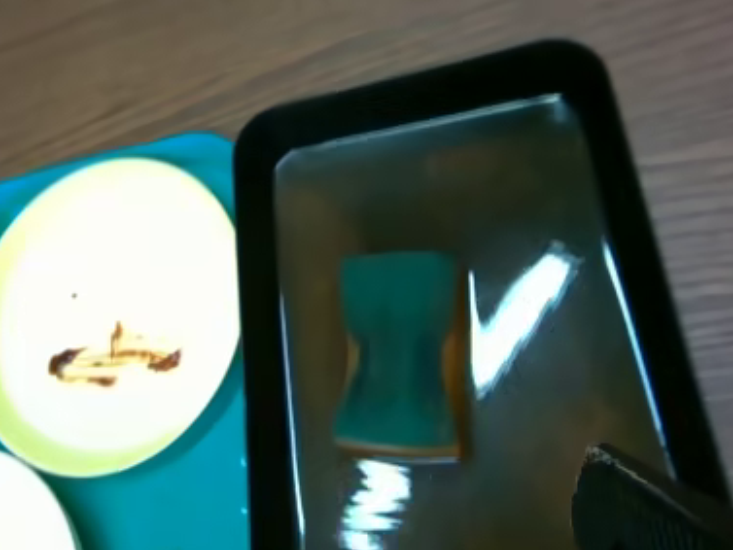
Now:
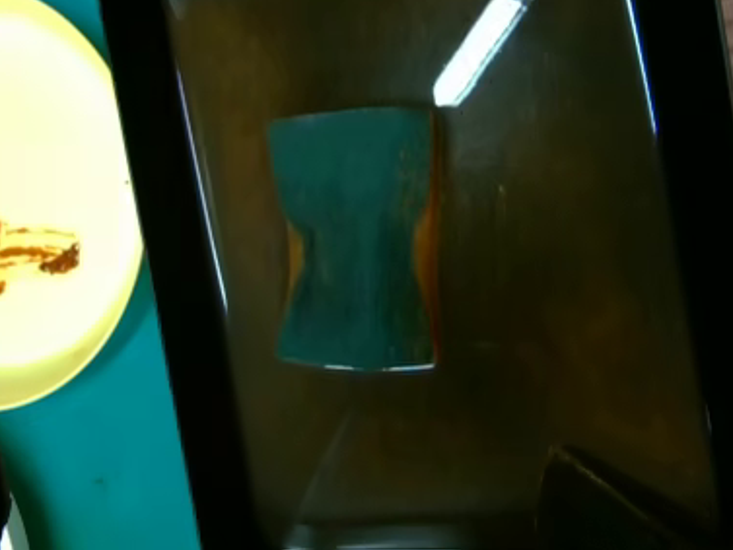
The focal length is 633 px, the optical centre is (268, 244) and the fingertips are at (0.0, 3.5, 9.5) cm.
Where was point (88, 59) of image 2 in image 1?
[217, 215]
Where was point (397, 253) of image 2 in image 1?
[429, 359]
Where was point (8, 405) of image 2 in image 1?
[99, 472]
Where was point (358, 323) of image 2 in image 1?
[397, 409]
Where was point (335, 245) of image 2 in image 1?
[383, 351]
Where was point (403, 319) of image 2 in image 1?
[432, 406]
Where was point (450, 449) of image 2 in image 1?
[470, 538]
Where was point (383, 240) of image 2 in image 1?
[419, 348]
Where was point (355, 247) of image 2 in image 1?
[398, 353]
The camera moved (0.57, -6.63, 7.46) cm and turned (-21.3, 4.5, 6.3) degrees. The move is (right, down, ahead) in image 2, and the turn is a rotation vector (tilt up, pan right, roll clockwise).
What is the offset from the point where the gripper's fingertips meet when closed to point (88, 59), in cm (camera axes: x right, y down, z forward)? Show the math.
Same point in image 1: (217, 215)
Lens distortion: small
Corrected for the turn = (217, 215) rotated by (21.3, -4.5, -6.3) degrees = (142, -28)
Disparity in y = -28 − 59 = -87 px
Pixels from centre = -28 − 244 = -272 px
Depth = (focal length × move down − pixels from centre × move ahead) ÷ disparity = (633 × (-6.63) − (-272) × 7.46) ÷ (-87) = (-4196.79 − (-2029.12)) ÷ (-87) = -2167.67 ÷ (-87) = 24.9 cm
Right of the camera = (x − centre x) × depth ÷ focal length = (88 − 268) × 24.9 ÷ 633 = -7.1 cm
Down from the camera = (y − centre y) × depth ÷ focal length = (59 − 244) × 24.9 ÷ 633 = -7.3 cm
Offset = (right, down, depth) − fingertips = (-7.1, -7.3, 24.9) − (0.0, 3.5, 9.5) = (-7.1, -10.8, 15.4) cm
Between the fingers? no
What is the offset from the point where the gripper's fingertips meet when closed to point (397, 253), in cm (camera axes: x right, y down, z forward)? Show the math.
Same point in image 1: (429, 359)
Lens distortion: small
Corrected for the turn = (429, 359) rotated by (21.3, -4.5, -6.3) degrees = (376, 106)
Disparity in y = 106 − 253 = -147 px
Pixels from centre = 106 − 244 = -138 px
Depth = (focal length × move down − pixels from centre × move ahead) ÷ disparity = (633 × (-6.63) − (-138) × 7.46) ÷ (-147) = (-4196.79 − (-1029.48)) ÷ (-147) = -3167.31 ÷ (-147) = 21.5 cm
Right of the camera = (x − centre x) × depth ÷ focal length = (397 − 268) × 21.5 ÷ 633 = 4.4 cm
Down from the camera = (y − centre y) × depth ÷ focal length = (253 − 244) × 21.5 ÷ 633 = 0.3 cm
Offset = (right, down, depth) − fingertips = (4.4, 0.3, 21.5) − (0.0, 3.5, 9.5) = (4.4, -3.2, 12.0) cm
Between the fingers? no
